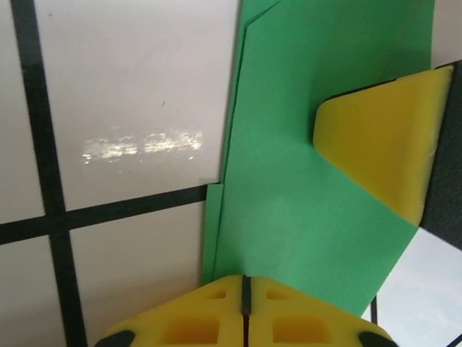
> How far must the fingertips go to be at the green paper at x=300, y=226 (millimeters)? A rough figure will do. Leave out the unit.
27
